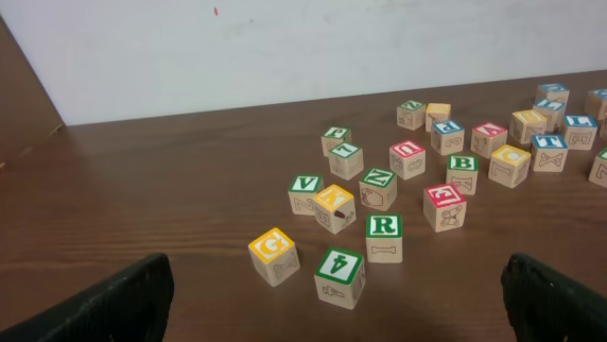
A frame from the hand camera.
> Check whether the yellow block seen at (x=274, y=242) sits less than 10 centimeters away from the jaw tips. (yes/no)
no
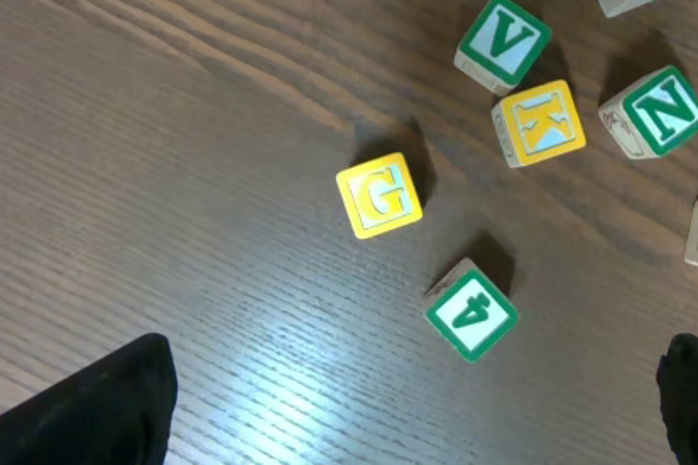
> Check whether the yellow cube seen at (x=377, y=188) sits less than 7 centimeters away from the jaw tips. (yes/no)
no
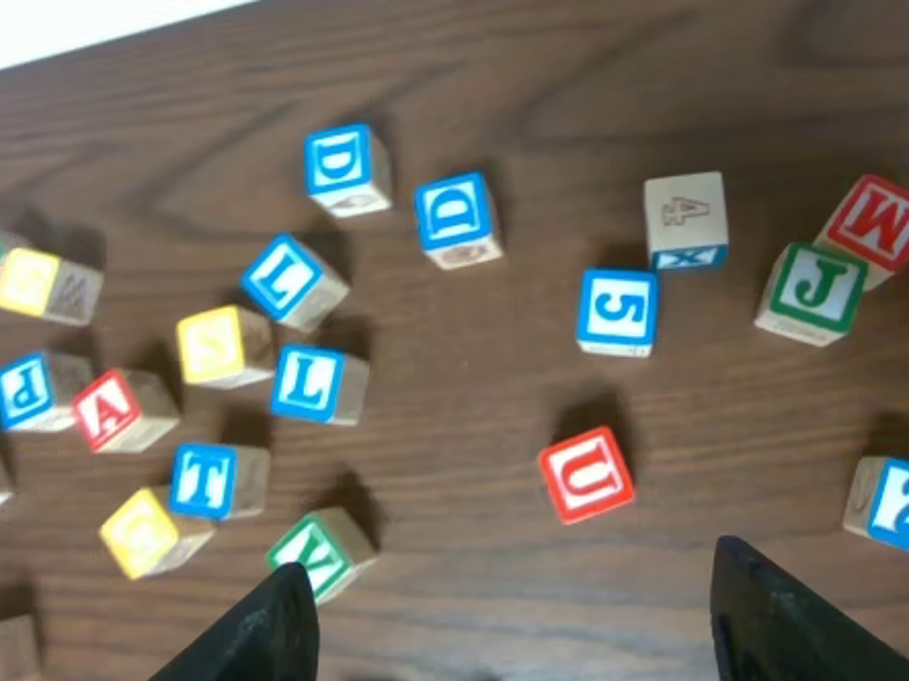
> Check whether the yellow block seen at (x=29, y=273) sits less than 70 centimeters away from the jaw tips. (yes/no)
yes
